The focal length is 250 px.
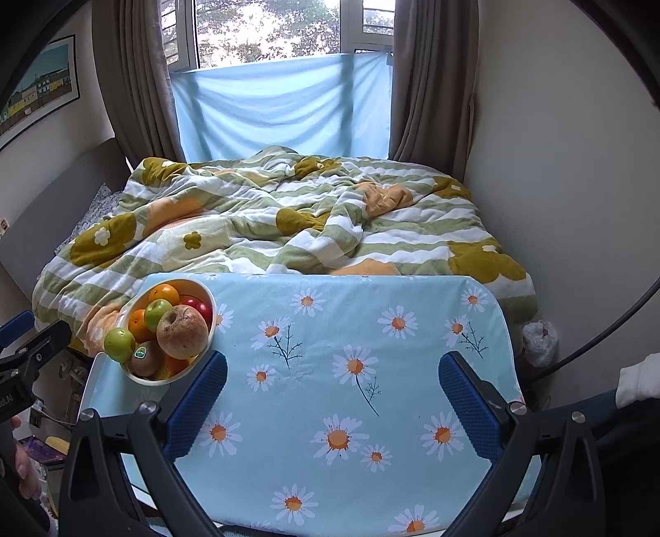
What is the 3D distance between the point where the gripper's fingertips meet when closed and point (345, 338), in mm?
234

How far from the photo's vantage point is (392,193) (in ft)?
2.973

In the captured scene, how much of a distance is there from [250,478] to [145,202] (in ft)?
3.676

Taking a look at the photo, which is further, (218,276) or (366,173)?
(366,173)

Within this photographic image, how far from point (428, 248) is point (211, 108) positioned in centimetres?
145.7

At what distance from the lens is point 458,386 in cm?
8.9

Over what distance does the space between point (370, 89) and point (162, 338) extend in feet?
4.931

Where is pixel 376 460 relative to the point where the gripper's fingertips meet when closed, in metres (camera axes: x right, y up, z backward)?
(0.053, -0.175, -0.115)

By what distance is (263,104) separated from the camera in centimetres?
117.1

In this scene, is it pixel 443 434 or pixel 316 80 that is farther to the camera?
pixel 316 80

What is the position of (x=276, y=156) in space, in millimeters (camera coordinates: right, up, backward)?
(-269, 625, -1135)

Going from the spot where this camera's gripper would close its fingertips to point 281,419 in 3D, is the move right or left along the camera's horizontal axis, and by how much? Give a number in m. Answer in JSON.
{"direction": "left", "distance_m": 0.063}

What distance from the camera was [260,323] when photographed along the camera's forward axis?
1.234 ft

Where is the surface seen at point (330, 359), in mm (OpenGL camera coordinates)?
(-1, -105, -338)

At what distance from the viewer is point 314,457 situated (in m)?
0.249

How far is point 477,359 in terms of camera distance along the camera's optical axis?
1.063 ft

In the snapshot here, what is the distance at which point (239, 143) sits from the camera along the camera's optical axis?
1.336 metres

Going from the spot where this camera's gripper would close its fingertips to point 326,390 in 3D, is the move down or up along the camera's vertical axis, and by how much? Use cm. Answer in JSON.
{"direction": "down", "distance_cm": 10.4}

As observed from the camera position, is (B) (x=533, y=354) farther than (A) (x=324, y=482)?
Yes

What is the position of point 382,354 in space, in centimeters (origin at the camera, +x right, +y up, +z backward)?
(7.3, -10.1, -34.1)

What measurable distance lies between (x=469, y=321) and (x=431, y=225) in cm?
54.5

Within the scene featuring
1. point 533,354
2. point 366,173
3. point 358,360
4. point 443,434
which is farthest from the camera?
point 366,173

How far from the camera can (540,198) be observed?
2.094 ft

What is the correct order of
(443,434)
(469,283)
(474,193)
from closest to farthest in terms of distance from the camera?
1. (443,434)
2. (469,283)
3. (474,193)

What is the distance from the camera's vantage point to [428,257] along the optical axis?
65.2cm

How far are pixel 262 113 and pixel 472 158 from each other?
120.8 cm

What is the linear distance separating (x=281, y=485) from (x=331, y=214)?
729mm
